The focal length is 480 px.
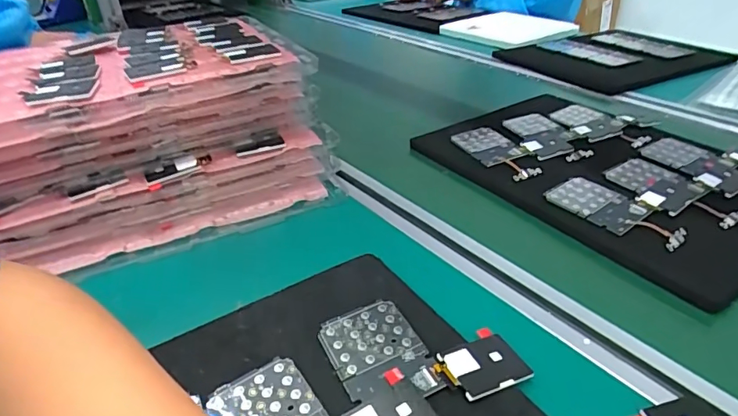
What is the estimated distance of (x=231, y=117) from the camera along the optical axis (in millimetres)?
439

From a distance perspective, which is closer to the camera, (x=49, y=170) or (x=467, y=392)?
(x=467, y=392)

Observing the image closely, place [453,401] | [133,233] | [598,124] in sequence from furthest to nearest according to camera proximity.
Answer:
[598,124]
[133,233]
[453,401]

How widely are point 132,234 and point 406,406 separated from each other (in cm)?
28.8

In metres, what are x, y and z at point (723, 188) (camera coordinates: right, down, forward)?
(0.337, -0.018, 0.455)

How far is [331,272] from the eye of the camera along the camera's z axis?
378 mm

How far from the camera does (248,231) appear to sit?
0.44 meters

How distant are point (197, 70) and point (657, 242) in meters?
0.42

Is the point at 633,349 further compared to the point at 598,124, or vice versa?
the point at 598,124

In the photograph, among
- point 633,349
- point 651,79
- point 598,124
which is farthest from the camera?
point 651,79

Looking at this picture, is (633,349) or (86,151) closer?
(633,349)

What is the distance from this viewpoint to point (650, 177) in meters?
0.47

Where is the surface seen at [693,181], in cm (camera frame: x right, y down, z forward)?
(31.4, -2.5, 46.3)

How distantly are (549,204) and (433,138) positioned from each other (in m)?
0.19

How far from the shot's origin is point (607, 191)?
457 mm

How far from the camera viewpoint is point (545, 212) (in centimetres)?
45.0

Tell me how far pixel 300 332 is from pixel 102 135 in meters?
0.23

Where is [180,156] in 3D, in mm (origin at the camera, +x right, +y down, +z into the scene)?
(-168, -46, 425)

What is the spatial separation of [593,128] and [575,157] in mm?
84

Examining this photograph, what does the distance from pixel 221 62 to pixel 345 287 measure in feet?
0.79

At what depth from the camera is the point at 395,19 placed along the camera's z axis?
4.178 ft

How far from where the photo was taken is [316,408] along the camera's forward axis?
0.27 meters

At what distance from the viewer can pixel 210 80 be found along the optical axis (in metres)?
0.41
